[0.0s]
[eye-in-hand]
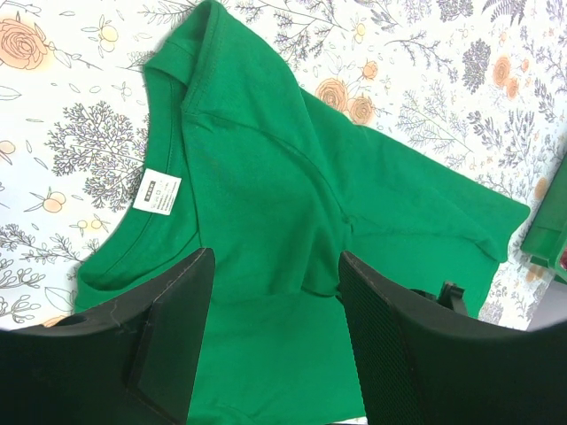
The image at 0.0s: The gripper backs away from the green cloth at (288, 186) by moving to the left.
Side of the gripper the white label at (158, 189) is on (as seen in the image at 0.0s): left
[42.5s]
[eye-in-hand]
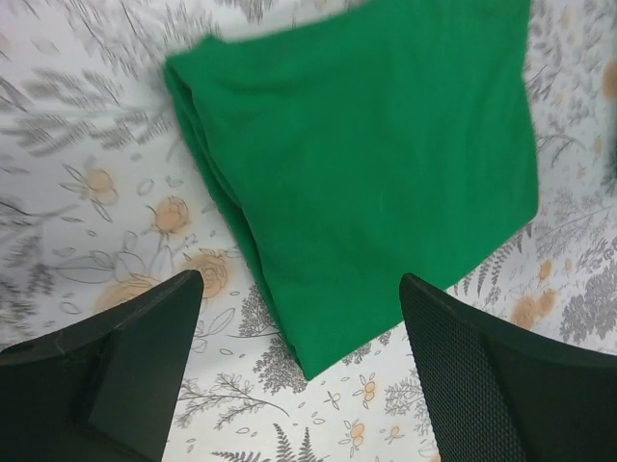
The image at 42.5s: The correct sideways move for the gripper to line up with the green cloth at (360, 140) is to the right.
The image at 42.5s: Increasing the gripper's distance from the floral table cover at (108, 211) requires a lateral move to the right.
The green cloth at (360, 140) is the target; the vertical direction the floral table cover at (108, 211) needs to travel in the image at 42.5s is up.
